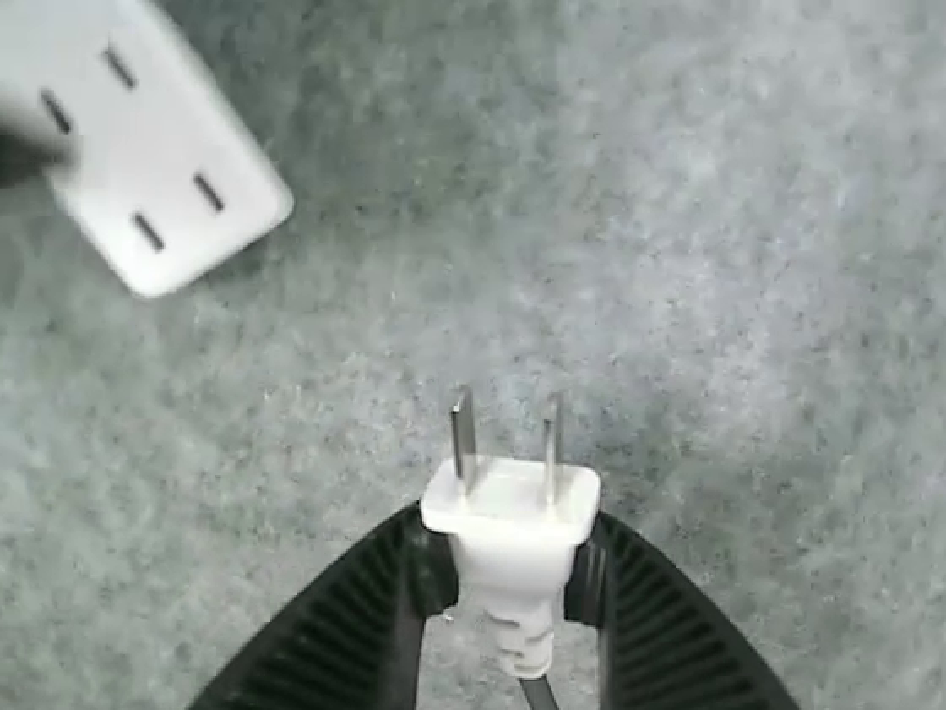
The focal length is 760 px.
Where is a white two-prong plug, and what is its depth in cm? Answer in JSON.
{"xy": [516, 516], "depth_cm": 11.8}
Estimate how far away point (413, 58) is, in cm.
15.9
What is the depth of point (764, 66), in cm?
17.5
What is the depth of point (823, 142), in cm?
18.2
